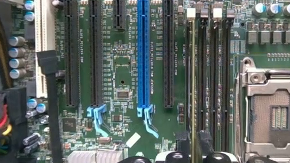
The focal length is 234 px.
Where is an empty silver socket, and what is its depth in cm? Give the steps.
Position in the image: (280, 110)
Edges: (279, 69), (279, 157)
Size in pixels = 157 - 69 = 88 px
True size ≈ 7.6 cm
Depth = focal length · true size / size in pixels = 234 · 7.6 / 88 = 20.2 cm
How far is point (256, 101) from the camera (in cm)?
19.7
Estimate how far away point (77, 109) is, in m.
0.201
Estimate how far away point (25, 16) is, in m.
0.189
